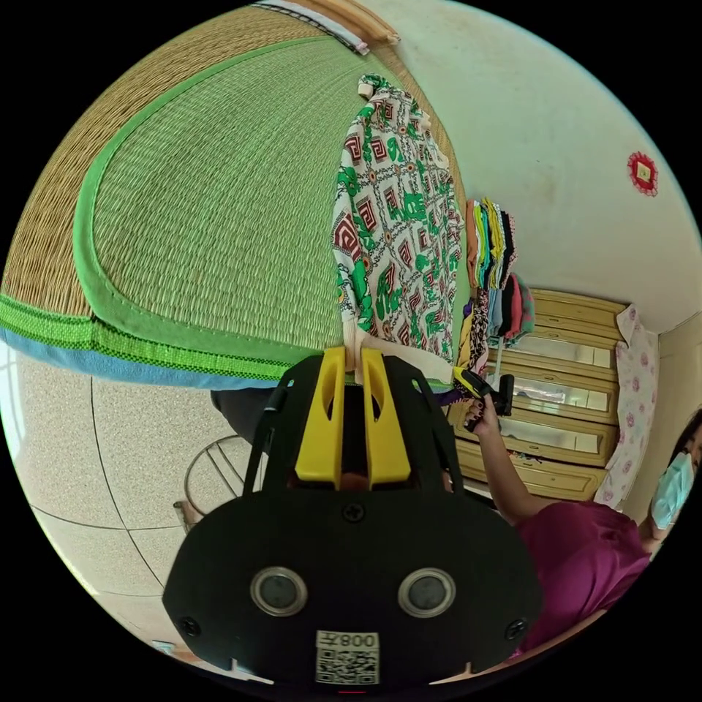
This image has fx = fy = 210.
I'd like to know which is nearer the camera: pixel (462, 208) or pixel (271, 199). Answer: pixel (271, 199)
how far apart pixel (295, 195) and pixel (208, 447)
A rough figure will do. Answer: 945 mm
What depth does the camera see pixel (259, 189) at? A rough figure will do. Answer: 128 mm
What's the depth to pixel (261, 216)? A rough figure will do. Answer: 137 mm
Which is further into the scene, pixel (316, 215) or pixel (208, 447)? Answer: pixel (208, 447)
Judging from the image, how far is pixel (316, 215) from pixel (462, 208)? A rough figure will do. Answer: 1126 mm
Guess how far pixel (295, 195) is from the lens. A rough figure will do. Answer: 159 mm
